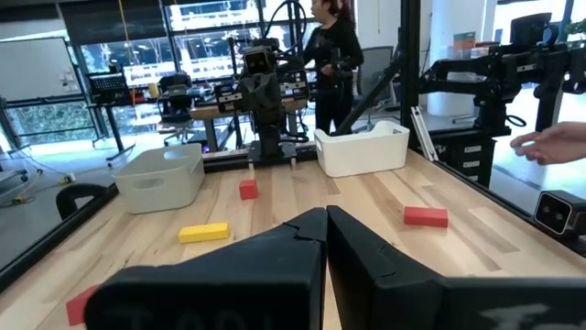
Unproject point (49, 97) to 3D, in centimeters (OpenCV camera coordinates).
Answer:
(-316.5, -90.2, 377.1)

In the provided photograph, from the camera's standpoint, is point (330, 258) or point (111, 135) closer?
point (330, 258)

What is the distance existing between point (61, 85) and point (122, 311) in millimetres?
4885

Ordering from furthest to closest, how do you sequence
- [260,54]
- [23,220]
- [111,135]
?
[111,135], [23,220], [260,54]

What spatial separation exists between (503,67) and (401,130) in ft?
1.052

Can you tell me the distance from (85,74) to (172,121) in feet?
4.198

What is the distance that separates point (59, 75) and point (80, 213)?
426.1cm

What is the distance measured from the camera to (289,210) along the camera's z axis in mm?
525

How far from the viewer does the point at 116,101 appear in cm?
365.5

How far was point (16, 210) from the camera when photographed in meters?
2.829

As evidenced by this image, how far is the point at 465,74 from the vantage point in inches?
31.85

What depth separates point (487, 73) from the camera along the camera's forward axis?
745 millimetres

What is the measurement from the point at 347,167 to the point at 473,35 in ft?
12.751

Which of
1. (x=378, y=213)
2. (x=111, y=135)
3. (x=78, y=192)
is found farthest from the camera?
(x=111, y=135)

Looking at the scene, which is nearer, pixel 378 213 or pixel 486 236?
pixel 486 236

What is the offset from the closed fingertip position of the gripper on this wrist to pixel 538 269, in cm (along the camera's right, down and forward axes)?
(26.3, 9.5, 22.1)

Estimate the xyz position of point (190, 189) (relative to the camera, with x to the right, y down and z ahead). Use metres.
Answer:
(-0.209, 0.042, 0.588)

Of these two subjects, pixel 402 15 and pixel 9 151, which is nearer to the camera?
pixel 402 15

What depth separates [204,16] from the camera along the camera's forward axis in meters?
3.652

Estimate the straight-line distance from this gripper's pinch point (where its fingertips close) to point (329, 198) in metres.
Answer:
0.448

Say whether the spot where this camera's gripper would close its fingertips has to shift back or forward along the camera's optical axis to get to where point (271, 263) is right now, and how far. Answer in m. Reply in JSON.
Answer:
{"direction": "back", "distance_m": 0.054}

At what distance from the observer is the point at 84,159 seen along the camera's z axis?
3.943m

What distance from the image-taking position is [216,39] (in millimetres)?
3742

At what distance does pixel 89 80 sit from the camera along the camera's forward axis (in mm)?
3598

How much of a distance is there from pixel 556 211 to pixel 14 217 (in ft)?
12.228

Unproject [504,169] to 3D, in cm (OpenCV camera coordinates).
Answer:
(189.0, 1.2, 266.0)

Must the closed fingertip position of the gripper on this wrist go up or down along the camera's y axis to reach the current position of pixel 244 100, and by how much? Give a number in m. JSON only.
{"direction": "up", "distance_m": 0.149}
